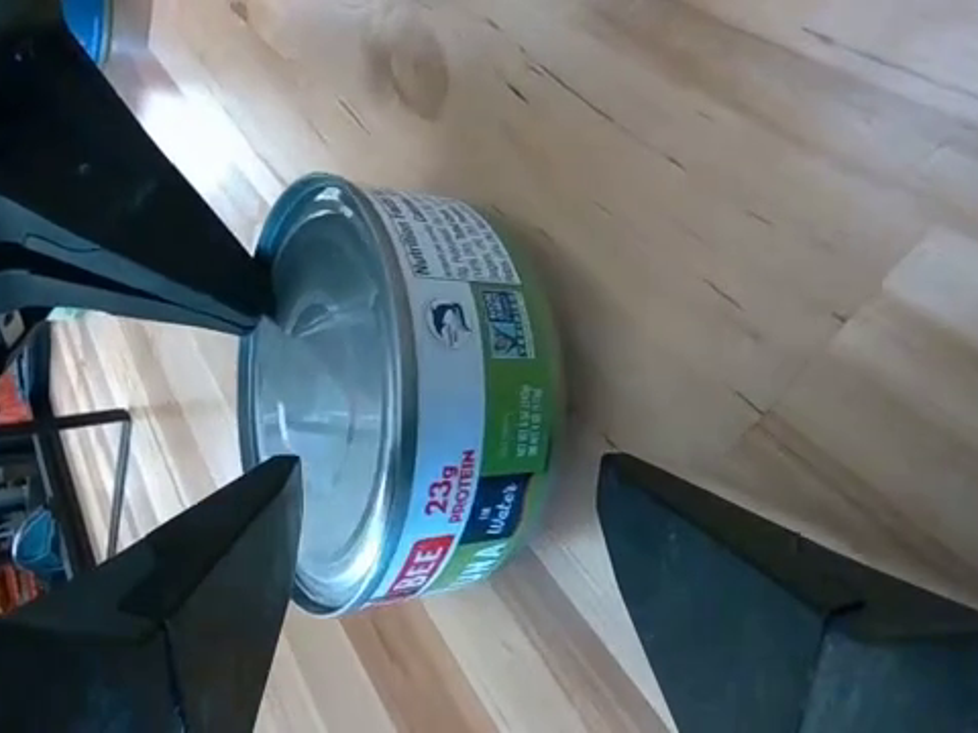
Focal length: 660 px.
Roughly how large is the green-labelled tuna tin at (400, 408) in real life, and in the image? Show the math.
Physical size ≈ 7.5 cm
Endpoints: (400, 192), (400, 599)
Apparent size = 599 − 192 = 407 px
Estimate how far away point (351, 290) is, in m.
0.124
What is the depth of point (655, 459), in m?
0.112
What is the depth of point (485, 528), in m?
0.118
